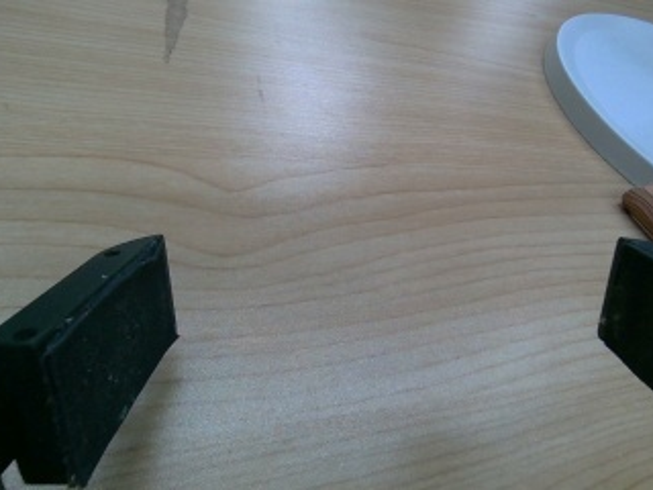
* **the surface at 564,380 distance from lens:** 12.6 centimeters
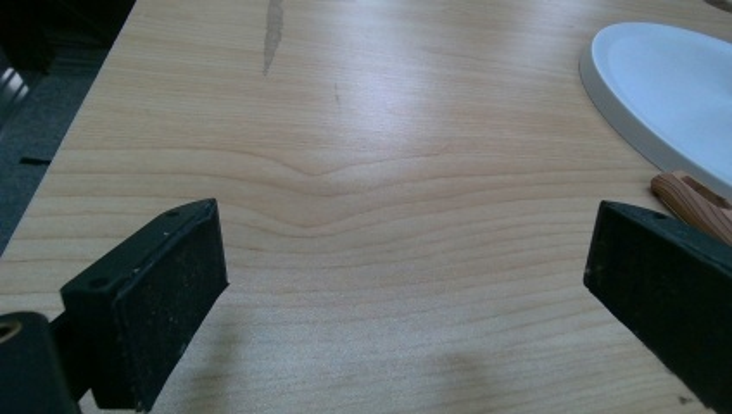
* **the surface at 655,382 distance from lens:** 11.8 centimeters
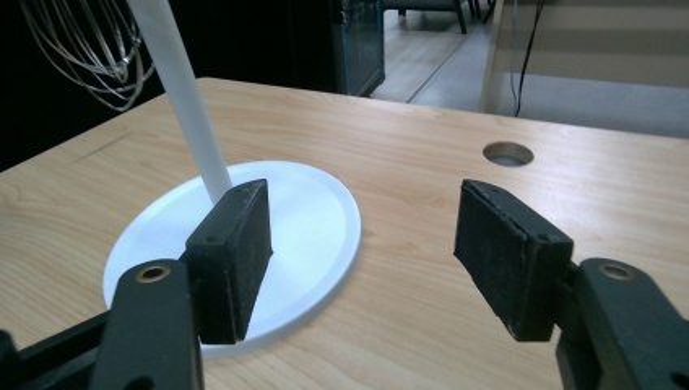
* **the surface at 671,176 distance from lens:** 31.3 centimeters
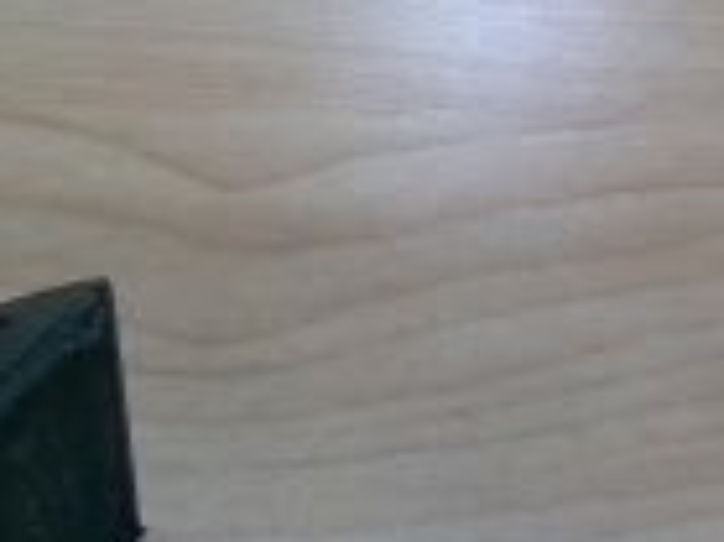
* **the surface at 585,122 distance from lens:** 16.6 centimeters
